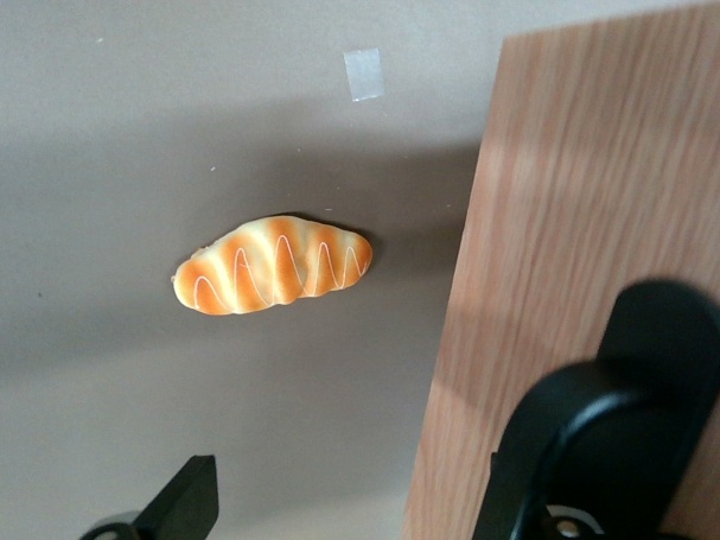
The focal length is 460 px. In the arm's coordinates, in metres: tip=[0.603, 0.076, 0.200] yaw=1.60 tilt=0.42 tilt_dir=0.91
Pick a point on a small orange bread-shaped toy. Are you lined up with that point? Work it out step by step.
Small orange bread-shaped toy: at (278, 260)
Going straight down, the gripper lands at: (281, 274)
Gap right in the picture ≈ -0.001 m
Gap up in the picture ≈ 0.010 m
Picture right, in the arm's axes = (cos(yaw), sin(yaw)) = (cos(1.60), sin(1.60)) = (-0.029, 1.000)
Picture up, in the arm's axes = (-sin(yaw), cos(yaw)) = (-1.000, -0.029)
Move = gap right × picture right + gap up × picture up = -0.001 × (-0.029, 1.000) + 0.010 × (-1.000, -0.029) = (-0.010, -0.001) m
Target = tip + move = (0.603, 0.076) + (-0.010, -0.001) = (0.593, 0.075) m
Length of the move = √((-0.010)² + (-0.001)²) = 0.010 m
Lined up (within 0.02 m)? 0.010 < 0.02, so yes
